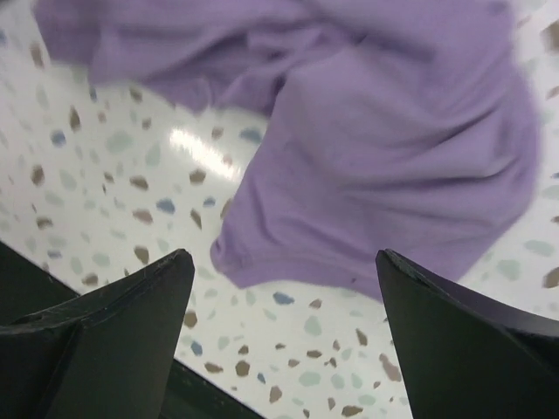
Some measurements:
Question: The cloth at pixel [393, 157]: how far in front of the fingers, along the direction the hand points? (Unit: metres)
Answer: Around 0.065m to go.

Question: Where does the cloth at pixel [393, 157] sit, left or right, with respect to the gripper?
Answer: Right.

